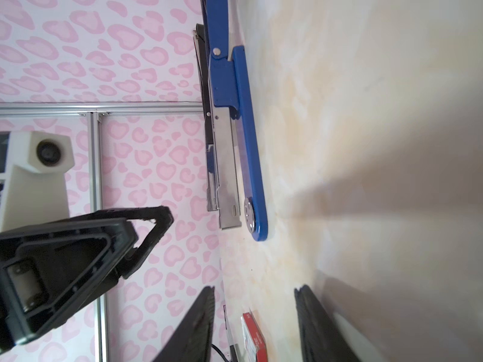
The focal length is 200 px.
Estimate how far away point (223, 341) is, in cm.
74.0
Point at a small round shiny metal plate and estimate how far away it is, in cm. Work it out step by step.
Location: (248, 206)
Edges: (247, 198), (251, 232)
Span in the image = √((251 − 247)² + (232 − 198)²) = 34 px
Physical span ≈ 2.7 cm
Distance from the camera = focal length × physical span ÷ span in the image = 200 × 2.7 ÷ 34 = 15.9 cm
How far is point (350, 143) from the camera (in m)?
0.065
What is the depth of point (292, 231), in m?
0.114
